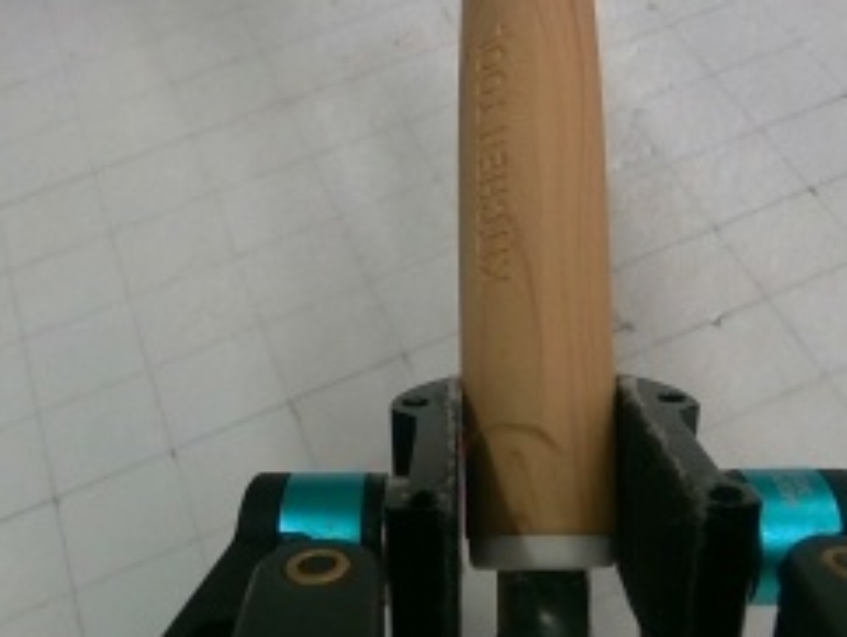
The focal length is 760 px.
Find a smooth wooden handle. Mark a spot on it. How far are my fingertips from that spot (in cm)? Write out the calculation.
Where the fingertips would meet: at (519, 459), depth ≈ 11.2 cm
Smooth wooden handle: at (533, 183), depth ≈ 9.1 cm
Ahead = object depth − fingertip depth = 9.1 − 11.2 = -2.1 cm
Right of the fingertips ≈ 0.0 cm
Down from the fingertips ≈ -3.4 cm
Total distance = √(ahead² + right² + down²) = √((-2.1)² + 0.0² + (-3.4)²) = 4.0 cm
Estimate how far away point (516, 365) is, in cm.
8.8
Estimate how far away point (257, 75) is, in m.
0.19
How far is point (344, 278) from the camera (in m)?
0.16
